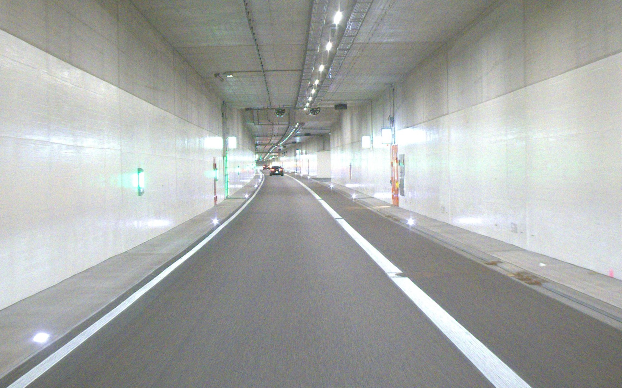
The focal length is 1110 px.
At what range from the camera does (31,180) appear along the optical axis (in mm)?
12901

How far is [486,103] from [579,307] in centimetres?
1403

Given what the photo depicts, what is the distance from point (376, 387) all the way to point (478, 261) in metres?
11.0

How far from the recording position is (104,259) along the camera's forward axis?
17535 millimetres

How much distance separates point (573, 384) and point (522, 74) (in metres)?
14.4

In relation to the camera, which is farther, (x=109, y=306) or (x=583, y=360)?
(x=109, y=306)

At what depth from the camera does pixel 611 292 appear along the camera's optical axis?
43.5 ft

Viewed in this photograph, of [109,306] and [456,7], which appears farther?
[456,7]

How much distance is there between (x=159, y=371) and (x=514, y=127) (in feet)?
50.2

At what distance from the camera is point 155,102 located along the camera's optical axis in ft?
79.6

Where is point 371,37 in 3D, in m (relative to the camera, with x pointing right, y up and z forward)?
(1.67, 4.06, 29.65)

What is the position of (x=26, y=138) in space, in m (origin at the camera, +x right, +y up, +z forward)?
(-3.22, 0.59, 12.65)

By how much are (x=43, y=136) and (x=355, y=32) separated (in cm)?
1477

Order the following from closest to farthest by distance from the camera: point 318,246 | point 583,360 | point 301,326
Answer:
point 583,360, point 301,326, point 318,246

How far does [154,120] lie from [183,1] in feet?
9.50

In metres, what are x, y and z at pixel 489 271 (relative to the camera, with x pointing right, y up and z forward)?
(2.67, -1.20, 16.45)

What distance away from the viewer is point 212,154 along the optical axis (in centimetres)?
4031

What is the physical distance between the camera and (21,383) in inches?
314

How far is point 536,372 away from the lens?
8371 millimetres

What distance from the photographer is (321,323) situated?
11065mm

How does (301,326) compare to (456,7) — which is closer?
(301,326)

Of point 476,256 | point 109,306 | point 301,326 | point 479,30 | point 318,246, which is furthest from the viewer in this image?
point 479,30

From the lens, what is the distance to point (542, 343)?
9.74 m
